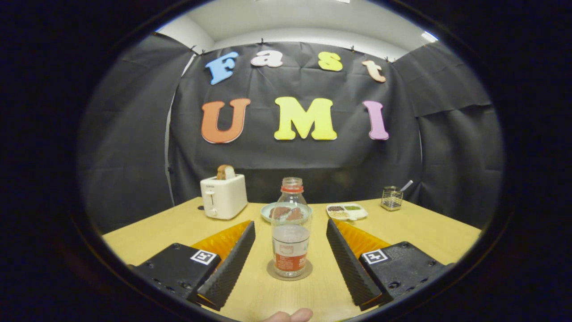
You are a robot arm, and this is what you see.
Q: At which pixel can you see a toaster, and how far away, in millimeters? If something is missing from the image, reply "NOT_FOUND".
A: (x=223, y=196), 464 millimeters
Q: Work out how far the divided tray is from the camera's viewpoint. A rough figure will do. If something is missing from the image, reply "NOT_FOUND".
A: 529 millimeters.
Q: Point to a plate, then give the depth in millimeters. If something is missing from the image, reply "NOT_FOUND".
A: (x=267, y=209), 599 millimeters
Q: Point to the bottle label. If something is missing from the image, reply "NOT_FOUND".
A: (x=290, y=252)
